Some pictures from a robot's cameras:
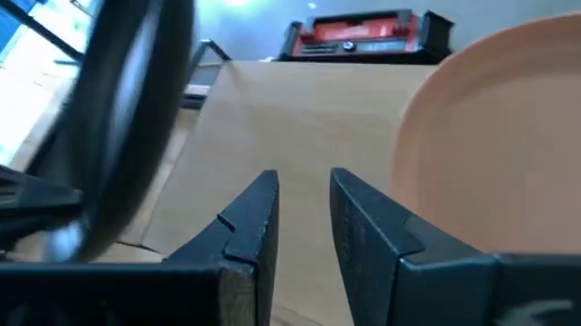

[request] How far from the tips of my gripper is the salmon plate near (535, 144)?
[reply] 0.190 m
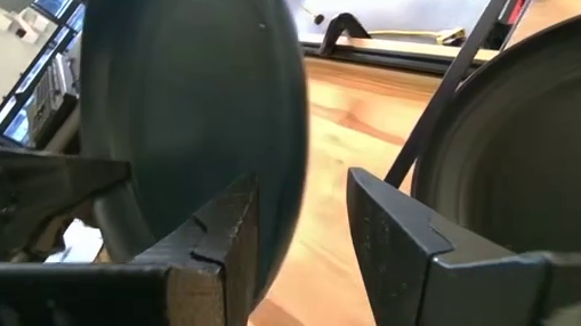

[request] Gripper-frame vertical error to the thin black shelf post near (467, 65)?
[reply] 0.010 m up
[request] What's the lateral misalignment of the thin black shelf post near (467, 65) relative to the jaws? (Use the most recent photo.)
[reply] 0.107 m right
